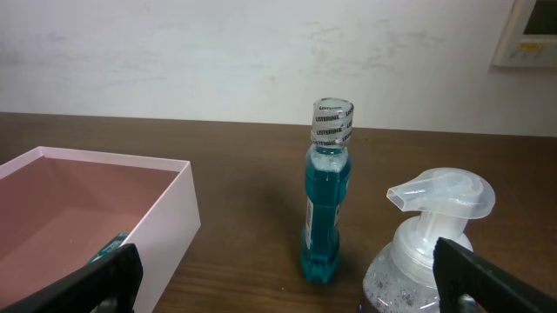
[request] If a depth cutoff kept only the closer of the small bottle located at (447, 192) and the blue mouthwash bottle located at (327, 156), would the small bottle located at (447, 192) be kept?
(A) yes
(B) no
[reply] A
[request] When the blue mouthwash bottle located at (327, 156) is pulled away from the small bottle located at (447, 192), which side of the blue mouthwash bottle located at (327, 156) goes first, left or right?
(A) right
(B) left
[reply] B
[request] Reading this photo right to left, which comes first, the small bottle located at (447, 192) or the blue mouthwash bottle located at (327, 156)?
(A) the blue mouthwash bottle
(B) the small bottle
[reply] B
